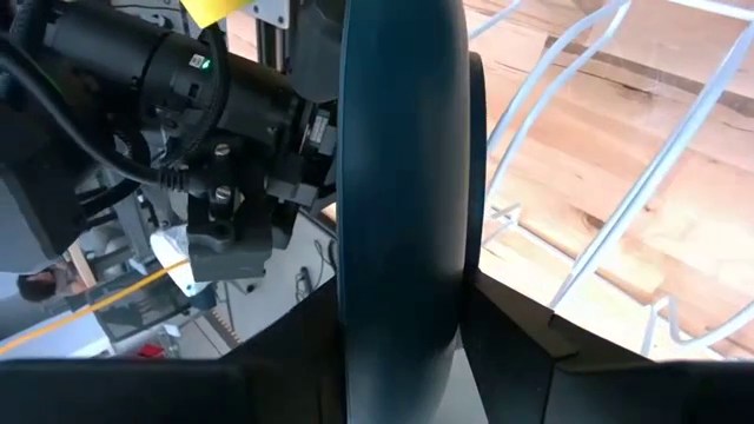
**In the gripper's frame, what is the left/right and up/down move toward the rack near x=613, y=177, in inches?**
right: 7.8, down: 1.1

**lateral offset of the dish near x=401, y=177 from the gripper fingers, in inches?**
left: 0.2

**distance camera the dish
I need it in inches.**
2.9

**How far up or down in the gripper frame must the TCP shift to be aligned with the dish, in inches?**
up: 1.5

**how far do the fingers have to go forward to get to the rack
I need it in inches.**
9.2

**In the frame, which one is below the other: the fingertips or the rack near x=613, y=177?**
the fingertips

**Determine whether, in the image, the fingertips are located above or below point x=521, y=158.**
below

